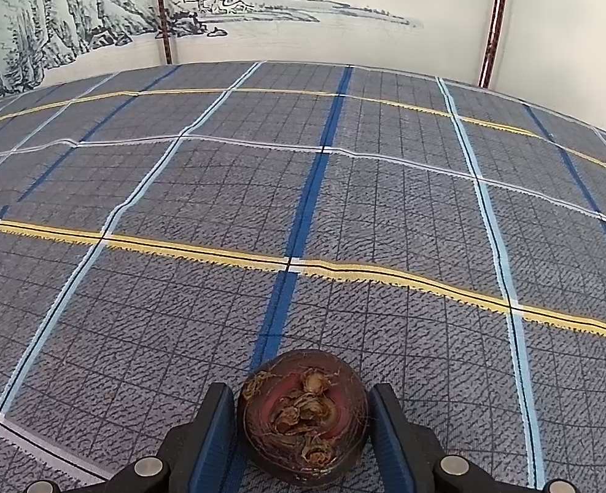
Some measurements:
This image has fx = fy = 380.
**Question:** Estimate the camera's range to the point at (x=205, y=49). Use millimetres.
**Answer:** Roughly 533 mm from the viewpoint.

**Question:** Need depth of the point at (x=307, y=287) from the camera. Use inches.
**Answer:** Around 6.3 in.

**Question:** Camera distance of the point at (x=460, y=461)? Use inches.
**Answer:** Its depth is about 2.7 in.

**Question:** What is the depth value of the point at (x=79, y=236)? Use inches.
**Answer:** 7.3 in or so.

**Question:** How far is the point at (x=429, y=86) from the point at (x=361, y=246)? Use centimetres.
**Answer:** Roughly 27.9 cm in a straight line.

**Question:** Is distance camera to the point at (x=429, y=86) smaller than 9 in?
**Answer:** No.

